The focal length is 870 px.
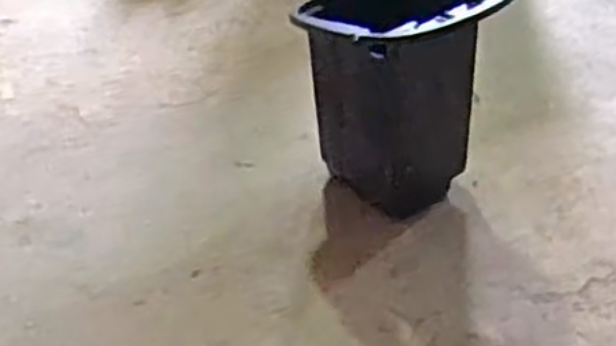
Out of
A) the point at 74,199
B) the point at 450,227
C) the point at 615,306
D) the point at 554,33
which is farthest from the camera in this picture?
the point at 554,33

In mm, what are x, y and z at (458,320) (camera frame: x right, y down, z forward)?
(204, 201, 1161)

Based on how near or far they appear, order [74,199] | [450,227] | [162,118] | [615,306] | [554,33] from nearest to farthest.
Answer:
[615,306]
[450,227]
[74,199]
[162,118]
[554,33]

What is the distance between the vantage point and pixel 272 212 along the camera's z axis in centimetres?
135.2

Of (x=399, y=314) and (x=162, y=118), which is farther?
(x=162, y=118)

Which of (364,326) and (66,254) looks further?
(66,254)

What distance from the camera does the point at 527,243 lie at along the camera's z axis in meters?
1.266

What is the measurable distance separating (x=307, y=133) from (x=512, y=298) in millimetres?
477

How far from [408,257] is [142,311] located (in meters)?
0.380

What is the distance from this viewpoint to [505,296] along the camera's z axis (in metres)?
1.191

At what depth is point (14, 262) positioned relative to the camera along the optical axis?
1.282m

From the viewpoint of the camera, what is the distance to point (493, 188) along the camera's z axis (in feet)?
4.436

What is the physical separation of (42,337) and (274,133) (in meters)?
0.544

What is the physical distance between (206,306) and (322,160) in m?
0.334

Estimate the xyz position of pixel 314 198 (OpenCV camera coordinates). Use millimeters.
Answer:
(10, 40, 1373)

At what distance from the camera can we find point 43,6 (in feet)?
6.288

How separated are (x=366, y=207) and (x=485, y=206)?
0.604 feet

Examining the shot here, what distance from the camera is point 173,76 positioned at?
169.2 centimetres

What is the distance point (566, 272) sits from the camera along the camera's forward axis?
122.0 centimetres

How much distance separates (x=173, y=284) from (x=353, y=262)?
257mm

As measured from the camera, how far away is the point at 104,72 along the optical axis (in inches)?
67.08

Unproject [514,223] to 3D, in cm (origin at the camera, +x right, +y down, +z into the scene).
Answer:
(31.3, 7.7, 130.1)

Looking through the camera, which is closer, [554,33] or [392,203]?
[392,203]
